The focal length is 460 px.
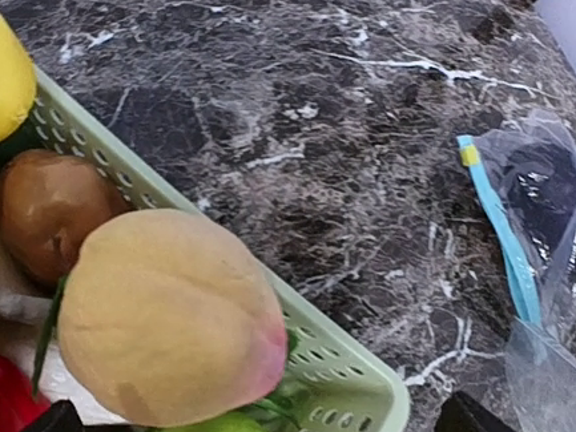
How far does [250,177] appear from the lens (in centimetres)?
29.1

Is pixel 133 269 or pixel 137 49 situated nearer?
pixel 133 269

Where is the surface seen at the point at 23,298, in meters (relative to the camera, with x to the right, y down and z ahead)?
(-0.102, 0.034, 0.156)

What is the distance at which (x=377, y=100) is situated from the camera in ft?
1.164

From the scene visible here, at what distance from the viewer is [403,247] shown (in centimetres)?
31.6

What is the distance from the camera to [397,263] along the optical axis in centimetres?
30.9

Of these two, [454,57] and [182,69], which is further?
[454,57]

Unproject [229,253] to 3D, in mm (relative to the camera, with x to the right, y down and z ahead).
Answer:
(-18, 12, 143)

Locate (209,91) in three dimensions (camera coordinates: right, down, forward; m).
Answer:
(-0.053, -0.086, 0.302)

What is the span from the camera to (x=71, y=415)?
8.7 cm

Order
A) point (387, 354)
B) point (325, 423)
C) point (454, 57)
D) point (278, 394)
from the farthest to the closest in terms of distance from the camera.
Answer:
point (454, 57), point (387, 354), point (278, 394), point (325, 423)

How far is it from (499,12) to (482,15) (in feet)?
0.146

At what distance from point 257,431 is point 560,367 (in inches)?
11.76

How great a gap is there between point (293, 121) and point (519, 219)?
7.29 inches

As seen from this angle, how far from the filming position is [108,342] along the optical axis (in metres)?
0.126

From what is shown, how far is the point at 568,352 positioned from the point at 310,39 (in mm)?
356

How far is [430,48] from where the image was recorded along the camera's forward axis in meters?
0.407

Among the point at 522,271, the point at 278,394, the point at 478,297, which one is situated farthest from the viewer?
the point at 478,297

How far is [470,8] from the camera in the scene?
1.534 ft

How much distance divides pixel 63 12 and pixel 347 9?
245 mm

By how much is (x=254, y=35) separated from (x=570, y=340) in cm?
38.1

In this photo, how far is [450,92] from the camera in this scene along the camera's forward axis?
15.51 inches

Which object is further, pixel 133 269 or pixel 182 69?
pixel 182 69
